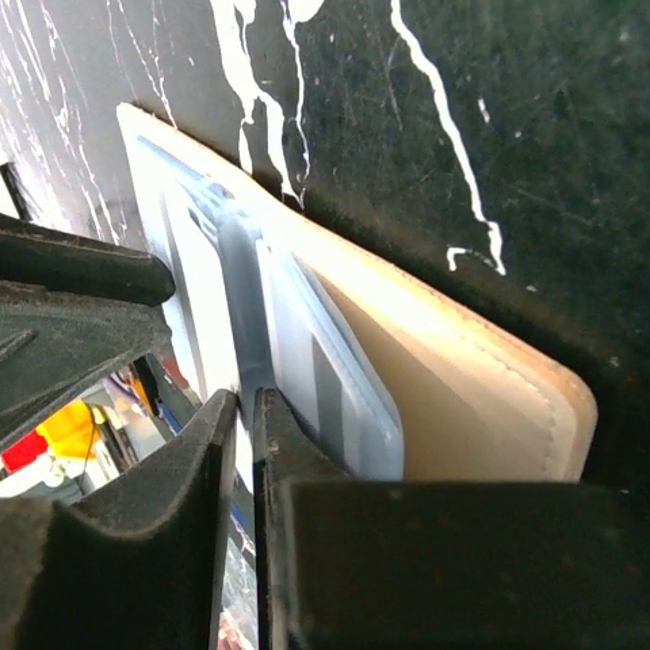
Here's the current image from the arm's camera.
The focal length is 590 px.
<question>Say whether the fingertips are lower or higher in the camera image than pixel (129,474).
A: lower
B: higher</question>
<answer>B</answer>
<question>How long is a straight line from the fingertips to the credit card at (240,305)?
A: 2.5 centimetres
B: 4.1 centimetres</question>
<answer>A</answer>
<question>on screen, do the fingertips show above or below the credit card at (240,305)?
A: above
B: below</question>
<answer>B</answer>
